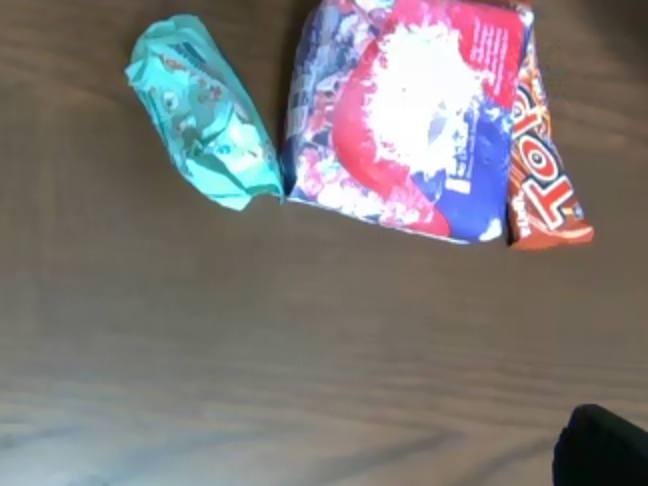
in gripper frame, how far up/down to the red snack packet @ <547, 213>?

Down 10.1 cm.

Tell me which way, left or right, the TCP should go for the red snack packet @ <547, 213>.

Right.

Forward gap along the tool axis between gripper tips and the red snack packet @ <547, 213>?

28.1 cm.

